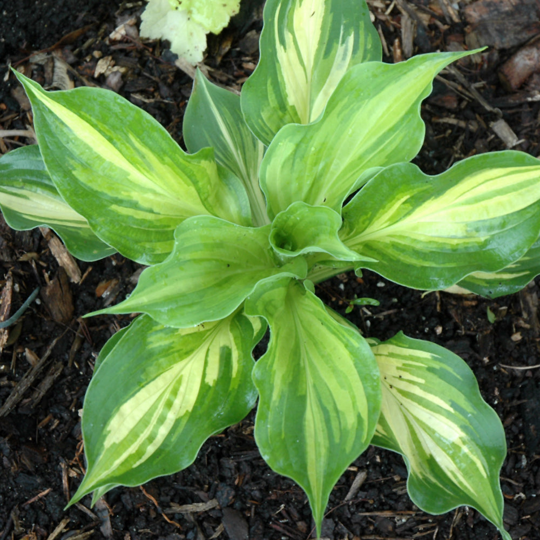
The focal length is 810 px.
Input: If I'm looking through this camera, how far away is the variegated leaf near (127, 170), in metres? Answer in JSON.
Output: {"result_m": 0.353}
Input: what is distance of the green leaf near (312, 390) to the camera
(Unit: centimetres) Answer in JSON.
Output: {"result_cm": 35.2}
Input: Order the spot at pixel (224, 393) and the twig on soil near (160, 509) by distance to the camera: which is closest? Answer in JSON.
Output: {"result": "spot at pixel (224, 393)"}
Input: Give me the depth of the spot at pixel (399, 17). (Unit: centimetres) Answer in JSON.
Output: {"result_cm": 49.1}
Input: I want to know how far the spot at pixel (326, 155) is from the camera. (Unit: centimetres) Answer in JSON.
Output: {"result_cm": 36.5}
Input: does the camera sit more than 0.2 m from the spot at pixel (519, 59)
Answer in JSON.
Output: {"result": true}
